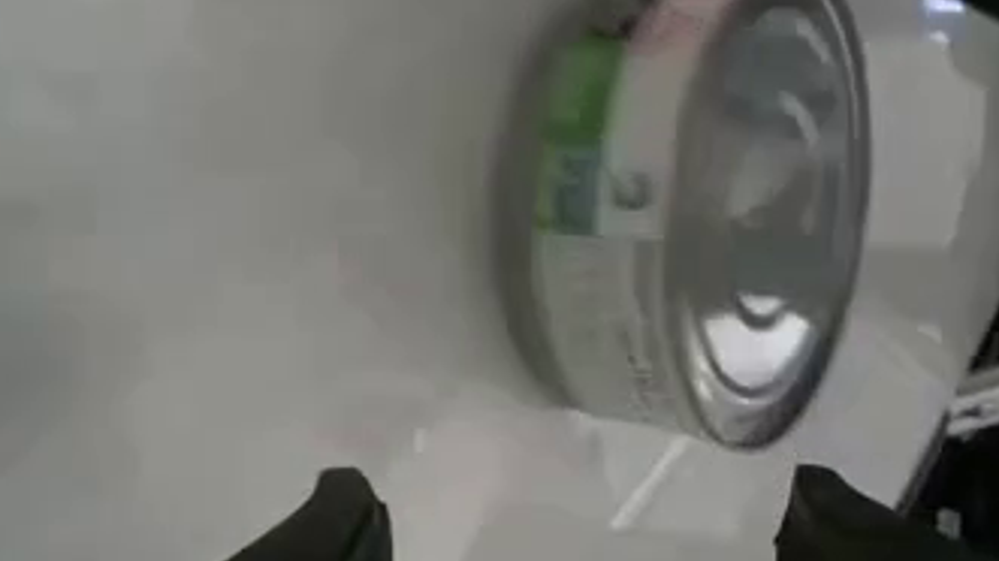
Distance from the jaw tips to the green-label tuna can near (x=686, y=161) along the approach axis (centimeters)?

I'd say 5.0 cm.

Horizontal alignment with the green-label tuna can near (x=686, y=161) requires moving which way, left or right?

Right, judging by the image.

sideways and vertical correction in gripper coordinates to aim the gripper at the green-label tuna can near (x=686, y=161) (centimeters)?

Go 1.9 cm to the right and 3.3 cm up.

